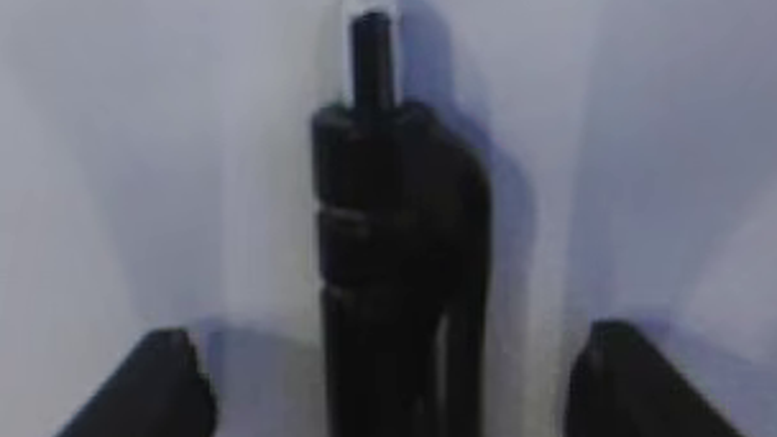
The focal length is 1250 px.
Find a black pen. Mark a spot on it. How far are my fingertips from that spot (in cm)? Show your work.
Where the fingertips would meet: at (377, 362), depth ≈ 12.1 cm
Black pen: at (402, 226), depth ≈ 11.2 cm
Ahead = object depth - fingertip depth = 11.2 - 12.1 = -0.9 cm
Right of the fingertips ≈ 0.2 cm
Down from the fingertips ≈ -1.4 cm
Distance = √(ahead² + right² + down²) = √((-0.9)² + 0.2² + (-1.4)²) = 1.7 cm
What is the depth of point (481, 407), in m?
0.121
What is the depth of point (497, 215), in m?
0.120
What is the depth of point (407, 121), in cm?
11.1
